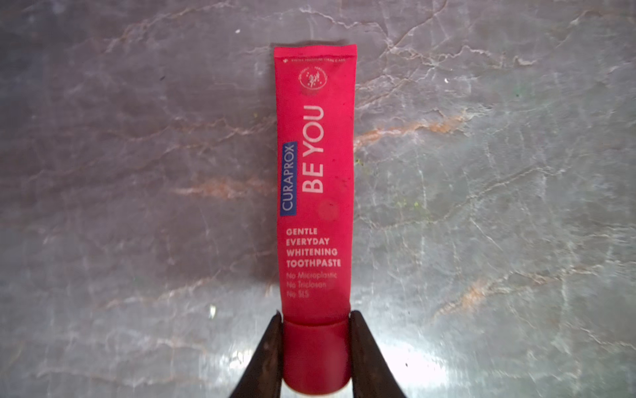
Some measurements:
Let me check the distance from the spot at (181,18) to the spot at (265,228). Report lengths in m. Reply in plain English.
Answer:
Straight-line distance, the spot at (181,18) to the spot at (265,228): 0.122 m.
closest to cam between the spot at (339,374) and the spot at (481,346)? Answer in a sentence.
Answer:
In the depth comparison of the spot at (339,374) and the spot at (481,346), the closer one is the spot at (339,374).
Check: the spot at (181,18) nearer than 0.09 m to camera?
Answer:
No
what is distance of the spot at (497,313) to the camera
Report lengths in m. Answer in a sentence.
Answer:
From where the picture was taken, the spot at (497,313) is about 0.139 m away.
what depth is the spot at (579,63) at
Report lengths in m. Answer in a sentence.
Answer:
As far as I can tell, the spot at (579,63) is 0.144 m from the camera.
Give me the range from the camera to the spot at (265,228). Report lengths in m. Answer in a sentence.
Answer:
The spot at (265,228) has a depth from the camera of 0.129 m.
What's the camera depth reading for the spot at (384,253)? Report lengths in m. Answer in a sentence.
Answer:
The spot at (384,253) is at a depth of 0.134 m.
